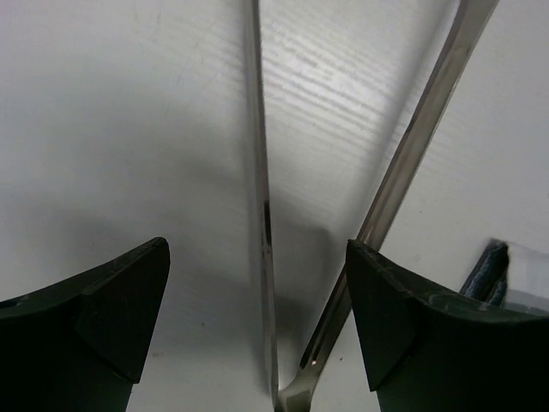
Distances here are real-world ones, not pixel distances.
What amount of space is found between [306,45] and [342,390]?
7.06 inches

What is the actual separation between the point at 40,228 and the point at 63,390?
0.344ft

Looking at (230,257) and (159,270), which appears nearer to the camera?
(159,270)

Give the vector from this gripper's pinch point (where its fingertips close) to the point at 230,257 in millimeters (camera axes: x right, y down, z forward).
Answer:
(-13, 6, 15)

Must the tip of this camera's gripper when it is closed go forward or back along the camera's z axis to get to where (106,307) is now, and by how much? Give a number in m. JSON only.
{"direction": "back", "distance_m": 0.056}

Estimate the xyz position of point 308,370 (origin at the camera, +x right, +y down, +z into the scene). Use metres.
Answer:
(0.022, 0.087, 0.181)

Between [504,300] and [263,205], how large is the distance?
0.12 m

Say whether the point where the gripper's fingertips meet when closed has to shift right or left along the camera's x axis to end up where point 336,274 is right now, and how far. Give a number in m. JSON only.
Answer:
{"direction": "right", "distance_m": 0.040}

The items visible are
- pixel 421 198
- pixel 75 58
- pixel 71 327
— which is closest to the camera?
pixel 71 327

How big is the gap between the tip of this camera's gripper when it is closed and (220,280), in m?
0.03

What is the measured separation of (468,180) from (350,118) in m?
0.07

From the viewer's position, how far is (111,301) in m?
0.10

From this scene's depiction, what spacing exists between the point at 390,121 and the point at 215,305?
0.402ft

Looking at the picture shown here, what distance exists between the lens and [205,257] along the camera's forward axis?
164mm

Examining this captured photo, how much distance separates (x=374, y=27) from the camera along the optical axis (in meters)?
0.14

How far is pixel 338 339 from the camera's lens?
0.18 m

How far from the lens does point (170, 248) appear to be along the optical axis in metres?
0.16

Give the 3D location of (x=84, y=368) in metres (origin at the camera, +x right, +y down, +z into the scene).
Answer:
(-0.045, 0.039, 0.082)

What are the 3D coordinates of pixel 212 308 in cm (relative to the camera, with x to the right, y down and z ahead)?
(-2.8, 5.0, 17.1)

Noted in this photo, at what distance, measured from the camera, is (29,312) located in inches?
2.69

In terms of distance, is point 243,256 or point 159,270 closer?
point 159,270

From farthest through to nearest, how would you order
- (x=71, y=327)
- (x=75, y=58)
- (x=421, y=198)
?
(x=421, y=198)
(x=75, y=58)
(x=71, y=327)

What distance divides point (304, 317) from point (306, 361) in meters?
0.03

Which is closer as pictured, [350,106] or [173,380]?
[350,106]

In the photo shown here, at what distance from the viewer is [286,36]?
0.463ft

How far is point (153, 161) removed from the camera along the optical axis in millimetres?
151

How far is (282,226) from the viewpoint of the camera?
16.2 centimetres
